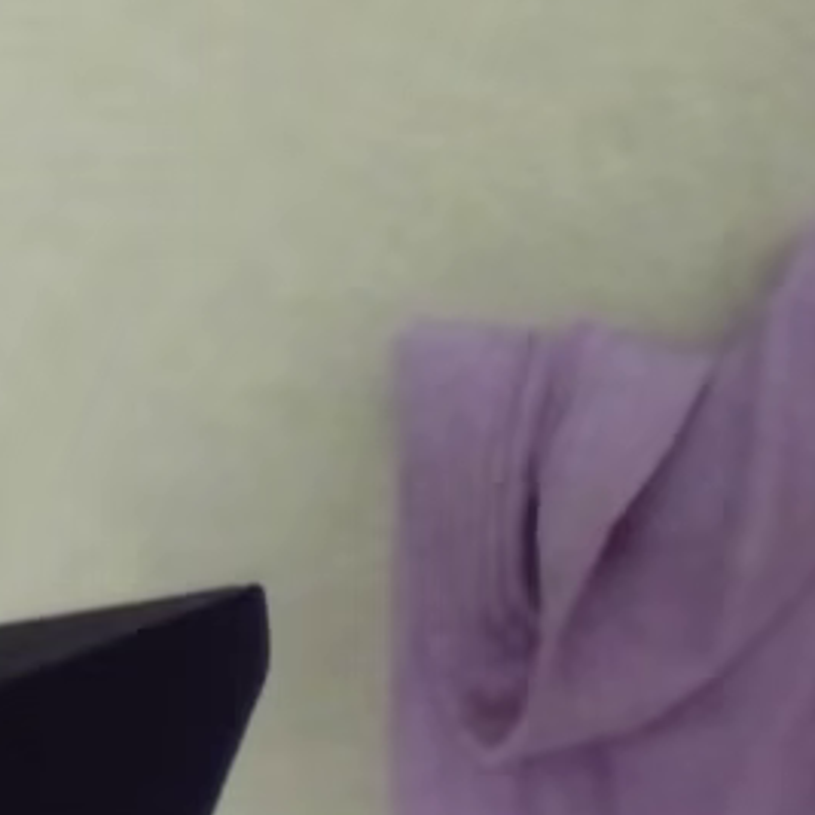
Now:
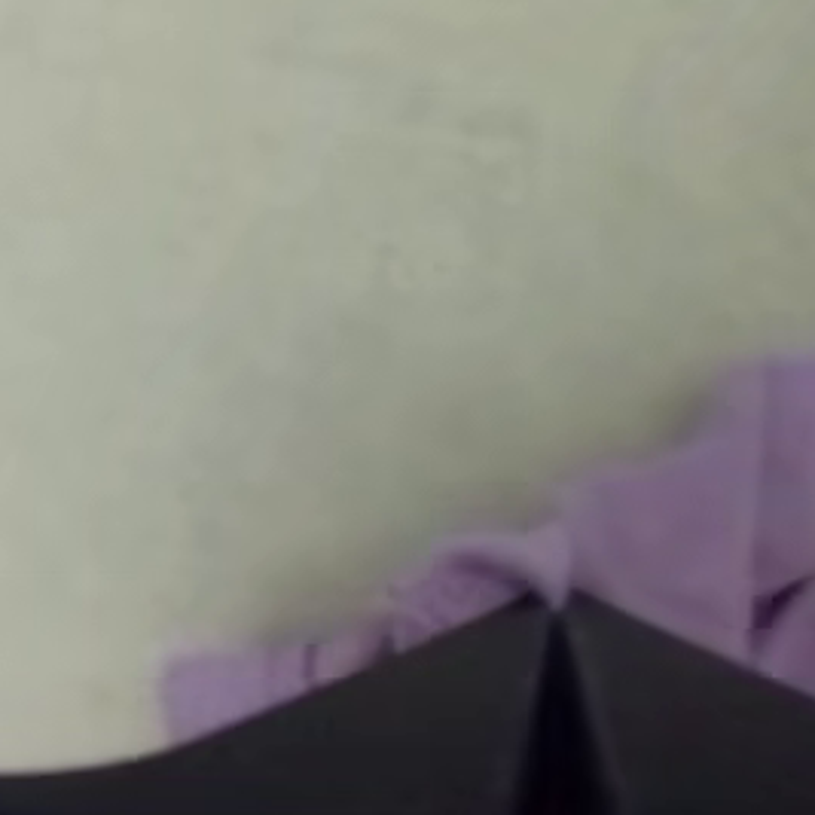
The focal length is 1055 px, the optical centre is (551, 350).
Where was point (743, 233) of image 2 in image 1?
out of view
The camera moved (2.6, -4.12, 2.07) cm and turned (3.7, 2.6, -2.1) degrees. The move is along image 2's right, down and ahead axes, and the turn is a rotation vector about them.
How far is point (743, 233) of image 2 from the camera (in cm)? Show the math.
Match in image 1: out of view, so can't triangulate
Depth ≈ 20.7 cm
